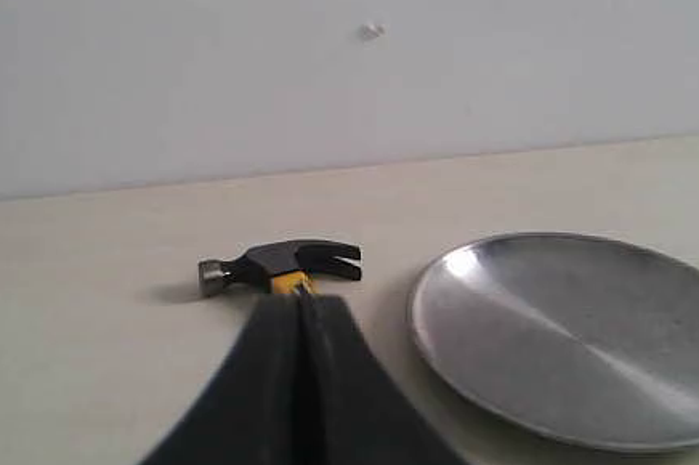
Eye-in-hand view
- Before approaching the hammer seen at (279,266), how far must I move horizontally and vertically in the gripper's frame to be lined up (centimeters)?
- Move 1.3cm to the left and 18.3cm down.
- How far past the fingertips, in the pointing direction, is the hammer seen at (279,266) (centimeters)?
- 34.9cm forward.
